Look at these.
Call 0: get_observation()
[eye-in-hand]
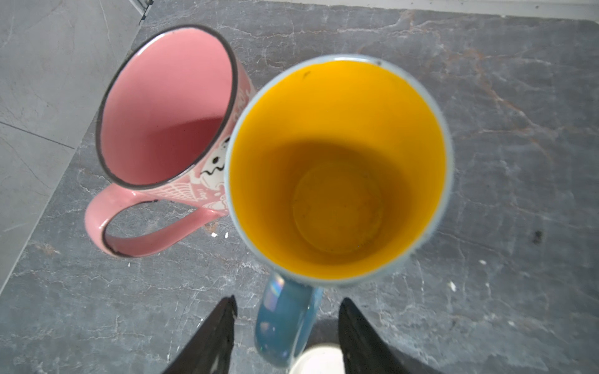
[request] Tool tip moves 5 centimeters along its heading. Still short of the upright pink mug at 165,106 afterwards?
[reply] yep
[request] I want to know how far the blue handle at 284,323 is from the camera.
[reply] 8.2 centimeters
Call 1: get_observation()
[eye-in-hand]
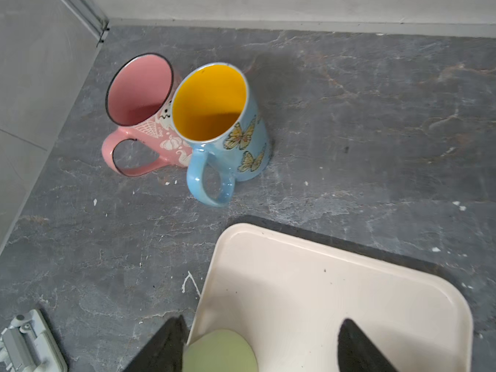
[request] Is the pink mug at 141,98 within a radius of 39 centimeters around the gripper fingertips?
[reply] yep
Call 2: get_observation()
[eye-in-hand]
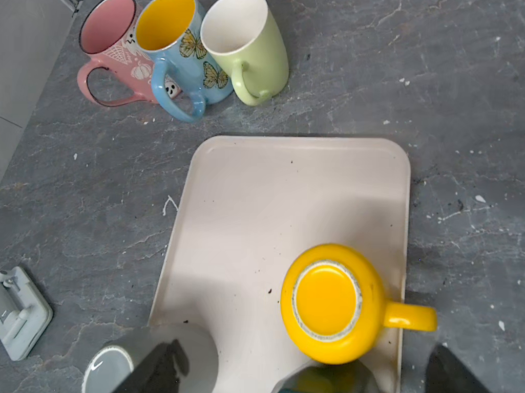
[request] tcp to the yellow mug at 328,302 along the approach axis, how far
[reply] 11.8 centimeters
